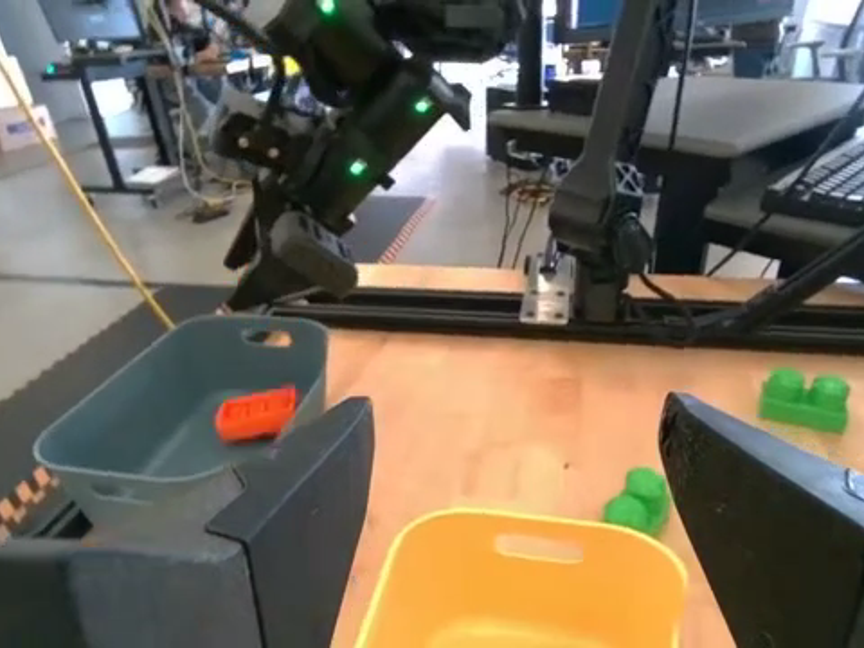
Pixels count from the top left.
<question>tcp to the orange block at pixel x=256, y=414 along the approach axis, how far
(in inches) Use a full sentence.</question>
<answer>In the gripper's forward direction, the gap from the tips to the orange block at pixel x=256, y=414 measures 12.9 in.</answer>
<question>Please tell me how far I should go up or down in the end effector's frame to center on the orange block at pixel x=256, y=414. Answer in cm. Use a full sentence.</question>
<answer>For the arm to point straight at the orange block at pixel x=256, y=414, its up/down shift in the gripper's frame is 17.4 cm down.</answer>
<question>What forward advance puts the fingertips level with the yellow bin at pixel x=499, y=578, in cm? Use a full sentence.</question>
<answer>The approach depth from the fingertips to the yellow bin at pixel x=499, y=578 is about 16.3 cm.</answer>
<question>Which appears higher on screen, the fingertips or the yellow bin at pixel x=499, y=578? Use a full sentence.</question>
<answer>In the frame, the fingertips appear higher than the yellow bin at pixel x=499, y=578.</answer>
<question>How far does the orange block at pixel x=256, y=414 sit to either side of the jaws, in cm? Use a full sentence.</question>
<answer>With respect to the gripper tips, the lateral displacement of the orange block at pixel x=256, y=414 is 17.7 cm to the left.</answer>
